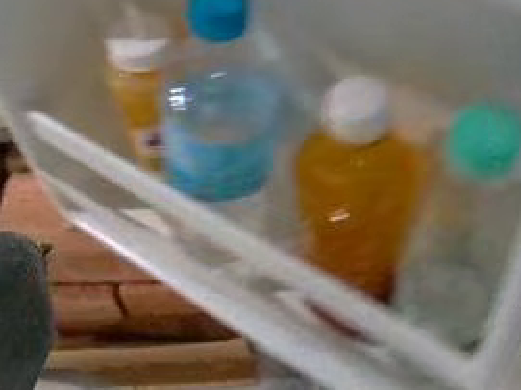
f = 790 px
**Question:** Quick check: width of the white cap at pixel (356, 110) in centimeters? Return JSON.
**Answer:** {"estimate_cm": 3.1}

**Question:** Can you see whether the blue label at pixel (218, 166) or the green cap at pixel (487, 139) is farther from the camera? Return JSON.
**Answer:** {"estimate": "blue label"}

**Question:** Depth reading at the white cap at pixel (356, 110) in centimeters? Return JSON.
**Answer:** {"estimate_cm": 35.9}

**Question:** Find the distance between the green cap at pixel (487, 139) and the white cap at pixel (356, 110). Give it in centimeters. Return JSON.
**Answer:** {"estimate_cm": 6.3}

